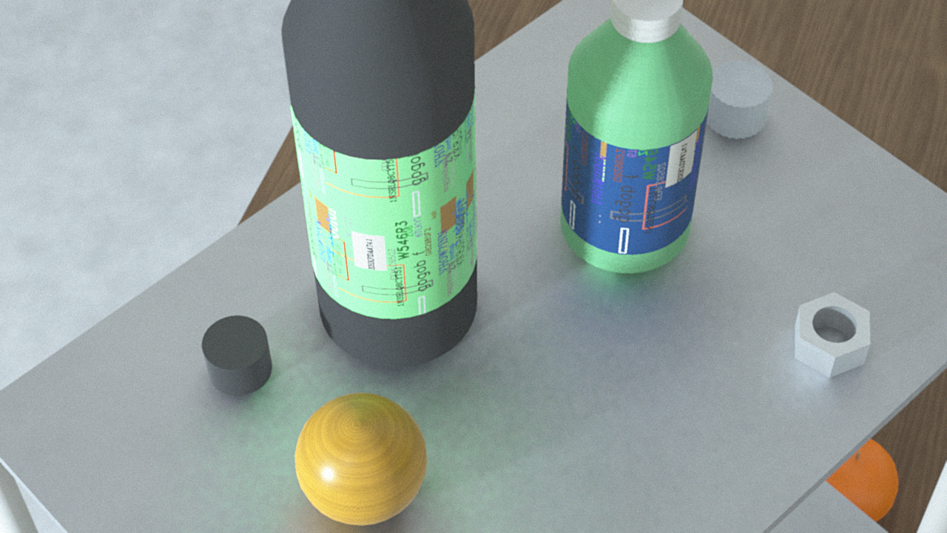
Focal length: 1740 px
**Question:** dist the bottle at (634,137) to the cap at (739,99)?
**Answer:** 5.3 inches.

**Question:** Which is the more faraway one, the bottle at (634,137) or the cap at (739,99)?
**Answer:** The cap.

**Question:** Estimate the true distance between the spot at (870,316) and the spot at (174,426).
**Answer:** 13.0 inches.

